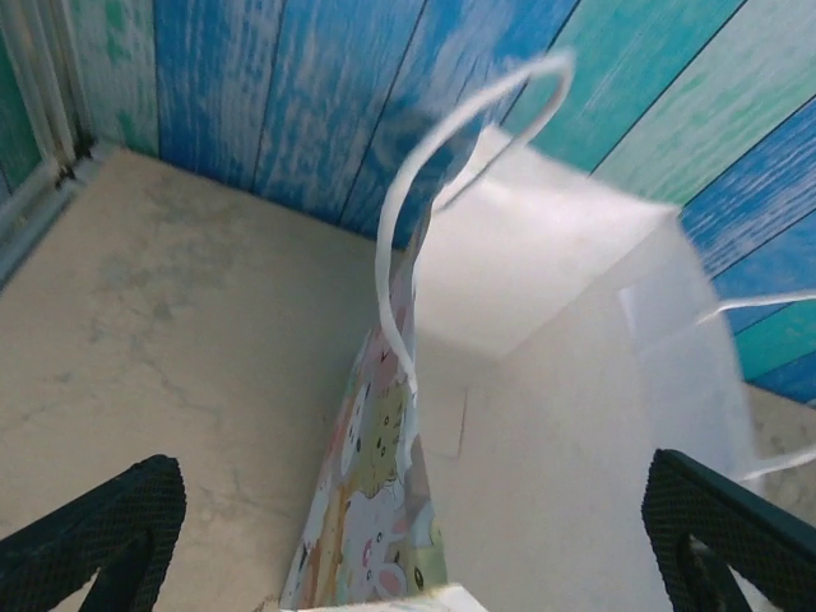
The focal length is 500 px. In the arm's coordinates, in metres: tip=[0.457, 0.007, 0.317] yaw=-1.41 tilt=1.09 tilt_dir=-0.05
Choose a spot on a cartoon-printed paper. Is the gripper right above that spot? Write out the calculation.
Cartoon-printed paper: pixel (370, 547)
Spot straight below the gripper: (248, 585)
Error right in the picture: about 0.024 m
Error up in the picture: about 0.001 m
Picture right, in the arm's axes = (cos(yaw), sin(yaw)) = (cos(-1.41), sin(-1.41)) = (0.160, -0.987)
Picture up, in the arm's axes = (-sin(yaw), cos(yaw)) = (0.987, 0.160)
Move = error right * picture right + error up * picture up = 0.024 * (0.160, -0.987) + 0.001 * (0.987, 0.160) = (0.005, -0.024) m
Goal = tip + move = (0.457, 0.007) + (0.005, -0.024) = (0.462, -0.017) m
Distance to move = sqrt(0.005^2 + (-0.024)^2) = 0.025 m
Lined up (within 0.02 m)? 0.025 >= 0.02, so no
